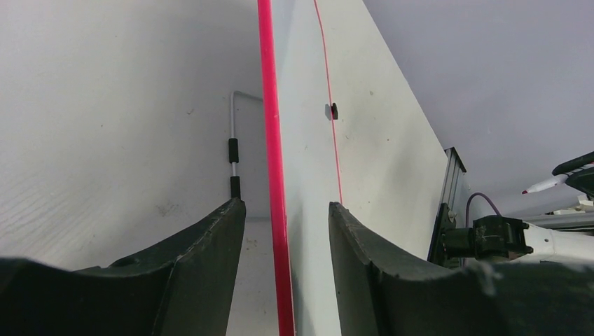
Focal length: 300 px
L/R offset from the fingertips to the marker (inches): 11 right
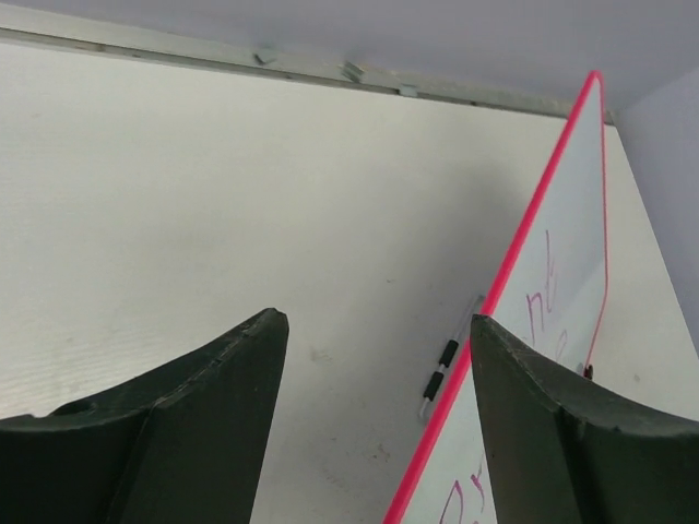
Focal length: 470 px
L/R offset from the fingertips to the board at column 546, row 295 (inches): 4 right
